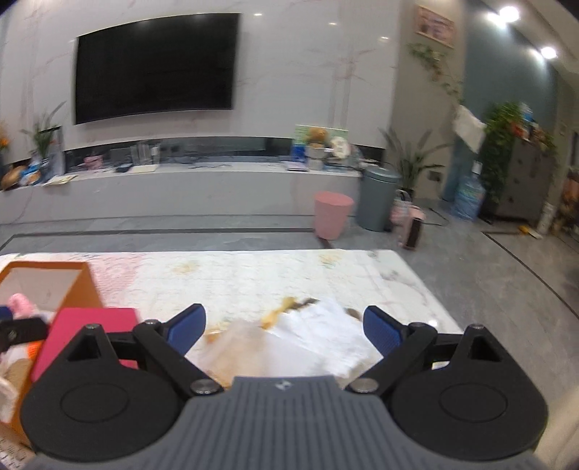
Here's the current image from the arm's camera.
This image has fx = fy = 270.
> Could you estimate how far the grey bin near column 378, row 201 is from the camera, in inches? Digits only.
63.7
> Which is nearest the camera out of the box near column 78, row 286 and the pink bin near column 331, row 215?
box
